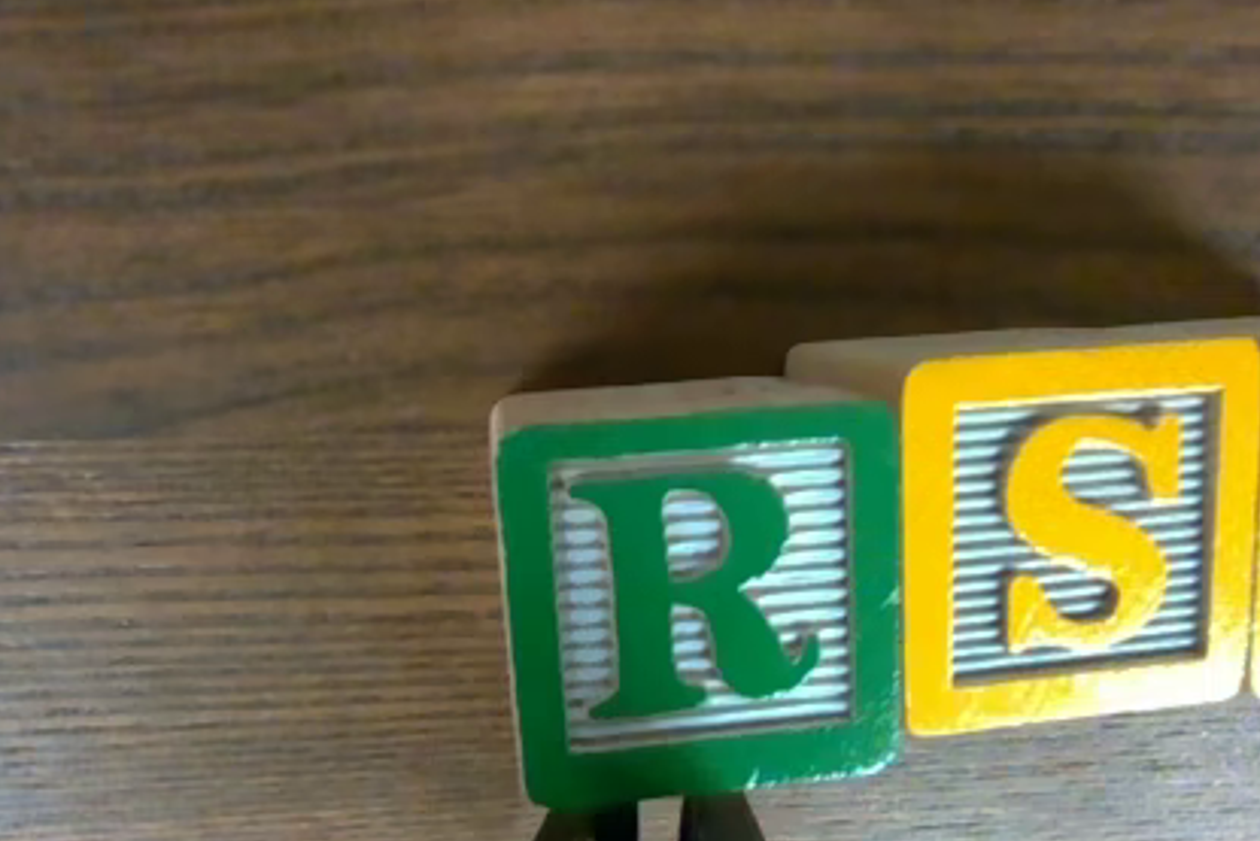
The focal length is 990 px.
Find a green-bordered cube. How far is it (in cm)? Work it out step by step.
Pixel: (696, 496)
Edges: (507, 605), (898, 574)
Apparent size = √((898 - 507)² + (605 - 574)²) = 392 px
True size ≈ 3.0 cm
Depth = focal length × true size / apparent size = 990 × 3.0 / 392 = 7.6 cm
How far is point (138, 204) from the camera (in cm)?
9.3
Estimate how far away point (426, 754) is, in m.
0.106
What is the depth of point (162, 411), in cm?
9.7
